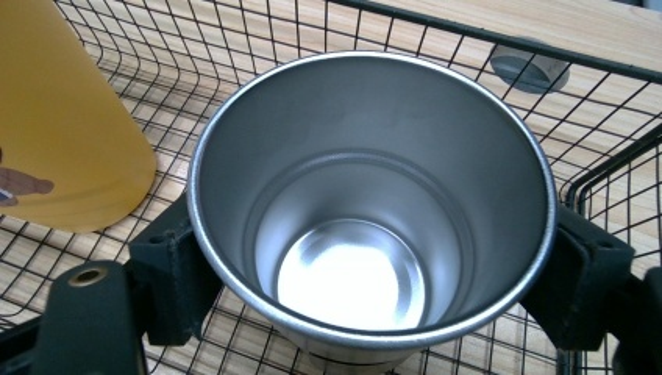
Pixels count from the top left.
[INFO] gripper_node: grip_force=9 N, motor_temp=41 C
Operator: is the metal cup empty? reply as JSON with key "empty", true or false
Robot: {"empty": true}
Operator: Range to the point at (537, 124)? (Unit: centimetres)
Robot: 19.5 cm.
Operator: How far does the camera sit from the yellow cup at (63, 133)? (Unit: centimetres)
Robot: 11.0 cm.
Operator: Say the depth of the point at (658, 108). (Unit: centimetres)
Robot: 20.2 cm.
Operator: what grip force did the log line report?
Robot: The log reports a grip force of 9 N.
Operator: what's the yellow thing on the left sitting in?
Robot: a black wire basket
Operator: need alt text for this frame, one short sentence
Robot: An empty metal cup between dark gripper fingers, seen from above over a black wire basket.
